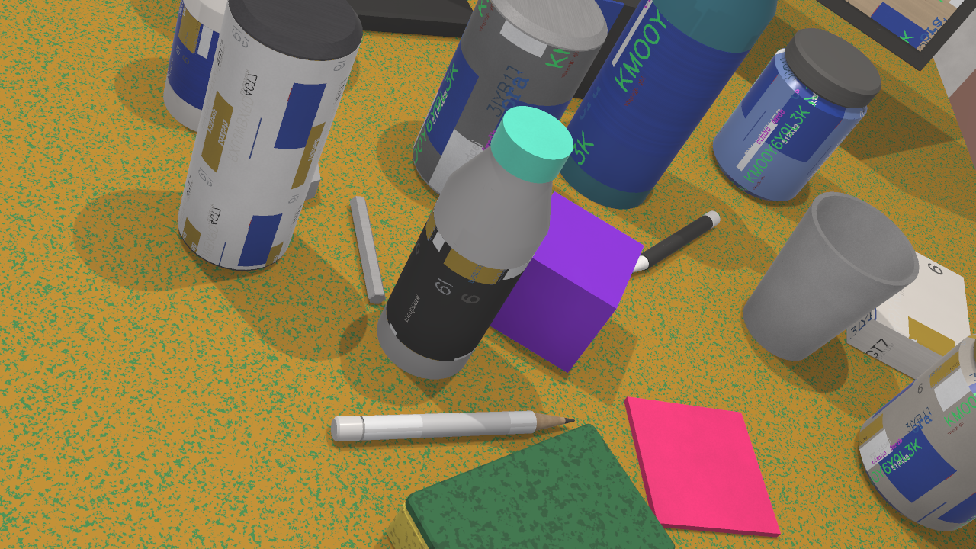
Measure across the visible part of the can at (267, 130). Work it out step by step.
Real size: about 5.1 cm
Endpoints: (201, 115), (324, 143)
Size in pixels = sqrt((324 - 201)^2 + (143 - 115)^2) = 126 px
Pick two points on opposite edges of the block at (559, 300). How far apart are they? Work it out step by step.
Real size: about 7.5 cm
Endpoints: (535, 353), (599, 219)
Size in pixels = sqrt((599 - 535)^2 + (353 - 219)^2) = 148 px
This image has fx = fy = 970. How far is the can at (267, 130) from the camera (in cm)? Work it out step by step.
Depth = focal length * real size / size in pixels = 970 * 5.1 / 126 = 39.3 cm
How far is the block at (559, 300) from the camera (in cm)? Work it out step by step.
Depth = focal length * real size / size in pixels = 970 * 7.5 / 148 = 49.2 cm
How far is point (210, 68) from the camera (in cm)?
47.5
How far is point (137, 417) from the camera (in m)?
0.388
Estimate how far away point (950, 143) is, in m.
0.842
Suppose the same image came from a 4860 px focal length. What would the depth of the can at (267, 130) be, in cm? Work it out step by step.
Depth = focal length * real size / size in pixels = 4860 * 5.1 / 126 = 196.7 cm
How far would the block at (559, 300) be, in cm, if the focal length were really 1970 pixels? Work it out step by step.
Depth = focal length * real size / size in pixels = 1970 * 7.5 / 148 = 99.8 cm
